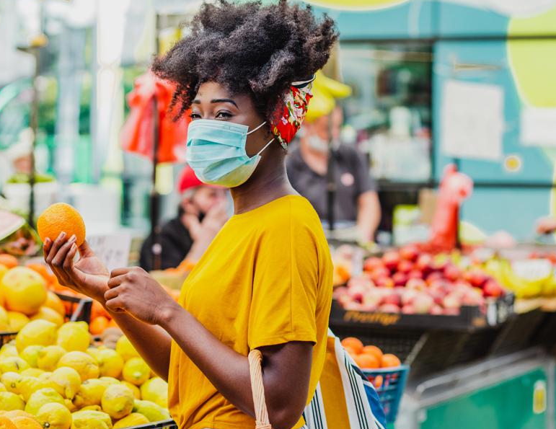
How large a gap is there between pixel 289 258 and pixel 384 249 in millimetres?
3997

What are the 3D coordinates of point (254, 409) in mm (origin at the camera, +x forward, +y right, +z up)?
(1667, -42, -352)

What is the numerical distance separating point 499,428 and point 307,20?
10.1 ft

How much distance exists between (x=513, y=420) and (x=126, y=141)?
8.86 feet

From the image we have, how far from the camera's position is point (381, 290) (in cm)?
430

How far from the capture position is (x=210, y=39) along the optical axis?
6.21ft

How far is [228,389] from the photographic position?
67.2 inches

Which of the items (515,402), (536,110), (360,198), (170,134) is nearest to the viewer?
(515,402)

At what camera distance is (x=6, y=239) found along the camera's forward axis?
3.51 meters

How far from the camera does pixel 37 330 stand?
8.60ft

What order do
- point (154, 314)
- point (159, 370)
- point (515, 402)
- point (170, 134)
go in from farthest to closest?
point (170, 134), point (515, 402), point (159, 370), point (154, 314)

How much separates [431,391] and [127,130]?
252cm

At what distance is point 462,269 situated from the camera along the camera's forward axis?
4903 mm

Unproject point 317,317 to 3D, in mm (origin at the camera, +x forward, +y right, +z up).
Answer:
(1828, 79, -204)

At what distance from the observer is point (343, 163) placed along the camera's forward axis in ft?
23.6

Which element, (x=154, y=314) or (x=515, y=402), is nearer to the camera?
(x=154, y=314)

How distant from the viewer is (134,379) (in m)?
2.51

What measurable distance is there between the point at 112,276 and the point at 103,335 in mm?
1157

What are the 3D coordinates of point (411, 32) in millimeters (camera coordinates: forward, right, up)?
(9887, 1425, 1949)

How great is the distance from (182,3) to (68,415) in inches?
225

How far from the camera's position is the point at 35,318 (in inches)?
115

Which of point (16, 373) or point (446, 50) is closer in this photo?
point (16, 373)

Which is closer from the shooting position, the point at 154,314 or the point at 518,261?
the point at 154,314
